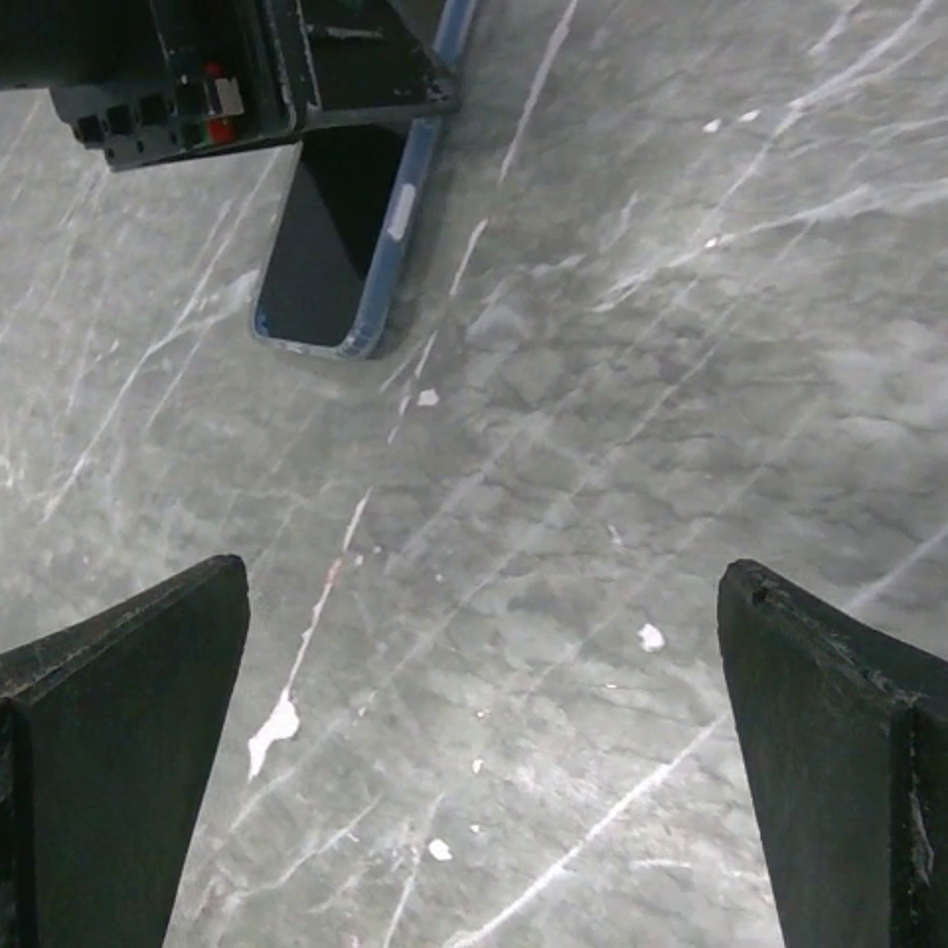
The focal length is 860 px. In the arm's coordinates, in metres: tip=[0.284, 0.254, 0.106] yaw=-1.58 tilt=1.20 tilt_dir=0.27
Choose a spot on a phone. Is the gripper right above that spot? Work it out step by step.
Phone: at (362, 166)
Going straight down, the gripper lands at: (702, 612)
Gap right in the image ≈ -0.112 m
Gap up in the image ≈ 0.161 m
Image right, in the arm's axes = (cos(yaw), sin(yaw)) = (cos(-1.58), sin(-1.58)) = (-0.009, -1.000)
Image up, in the arm's axes = (-sin(yaw), cos(yaw)) = (1.000, -0.009)
Move = gap right × image right + gap up × image up = -0.112 × (-0.009, -1.000) + 0.161 × (1.000, -0.009) = (0.162, 0.111) m
New position = tip + move = (0.284, 0.254) + (0.162, 0.111) = (0.446, 0.365) m
Length of the move = √(0.162² + 0.111²) = 0.196 m
Lined up (within 0.02 m)? 0.196 ≥ 0.02, so no
